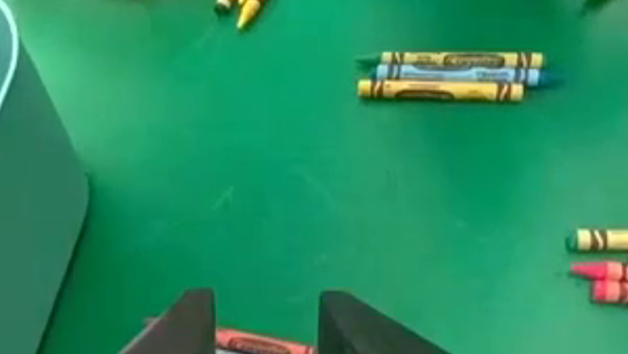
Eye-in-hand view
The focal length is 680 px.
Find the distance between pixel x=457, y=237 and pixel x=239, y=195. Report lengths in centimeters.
10.7 centimetres

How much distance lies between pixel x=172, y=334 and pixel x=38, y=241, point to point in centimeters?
23.1 centimetres

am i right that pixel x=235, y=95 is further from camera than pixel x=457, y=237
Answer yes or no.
Yes

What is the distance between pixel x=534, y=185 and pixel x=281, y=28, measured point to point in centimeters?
16.1 centimetres

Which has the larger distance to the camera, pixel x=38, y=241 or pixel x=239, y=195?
Pixel x=239, y=195

